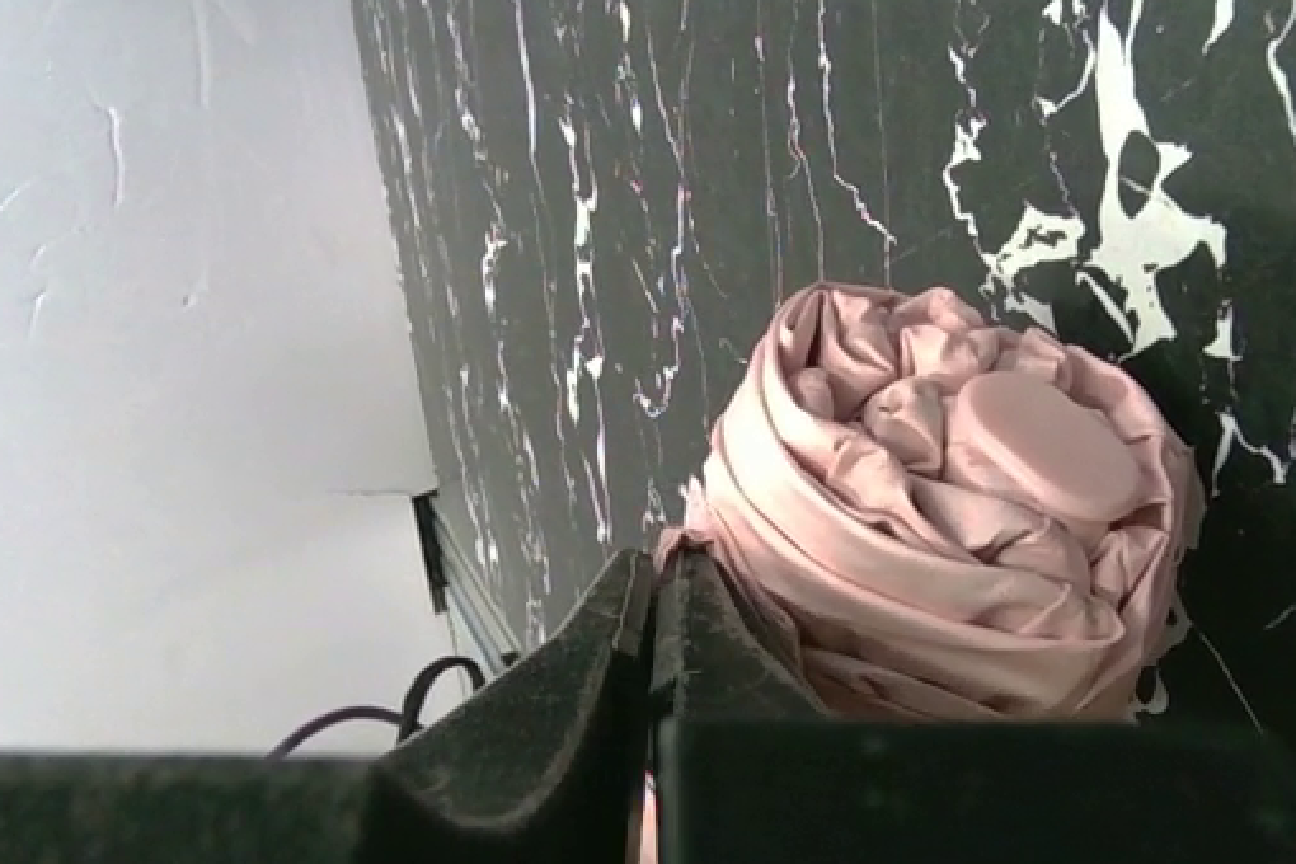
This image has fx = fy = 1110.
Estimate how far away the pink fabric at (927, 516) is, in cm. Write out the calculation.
Physical size ≈ 5.6 cm
Edges: (718, 423), (1164, 621)
Size in pixels = sqrt((1164 - 718)^2 + (621 - 423)^2) = 488 px
Distance = focal length * physical size / size in pixels = 1110 * 5.6 / 488 = 12.7 cm
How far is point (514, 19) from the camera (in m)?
0.345
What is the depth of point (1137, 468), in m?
0.124
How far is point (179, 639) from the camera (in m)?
0.751
